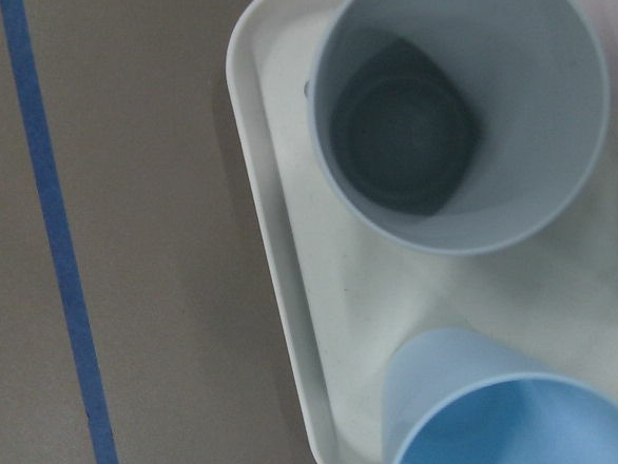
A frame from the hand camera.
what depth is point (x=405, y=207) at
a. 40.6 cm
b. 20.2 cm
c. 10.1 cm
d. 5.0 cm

b

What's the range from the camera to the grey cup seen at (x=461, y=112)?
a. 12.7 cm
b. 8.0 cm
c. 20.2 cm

c

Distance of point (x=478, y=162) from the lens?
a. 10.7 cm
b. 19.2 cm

b

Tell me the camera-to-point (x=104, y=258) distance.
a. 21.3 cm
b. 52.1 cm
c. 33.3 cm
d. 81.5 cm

a

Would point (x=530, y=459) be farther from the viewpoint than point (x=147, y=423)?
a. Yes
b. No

b

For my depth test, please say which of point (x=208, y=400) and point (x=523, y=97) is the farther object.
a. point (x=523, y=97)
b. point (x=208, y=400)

b

